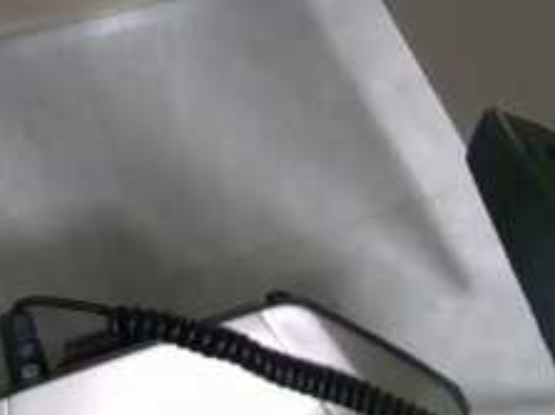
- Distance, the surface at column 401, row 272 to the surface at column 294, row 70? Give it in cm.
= 23.1
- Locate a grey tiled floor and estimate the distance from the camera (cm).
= column 265, row 93, 82.7cm
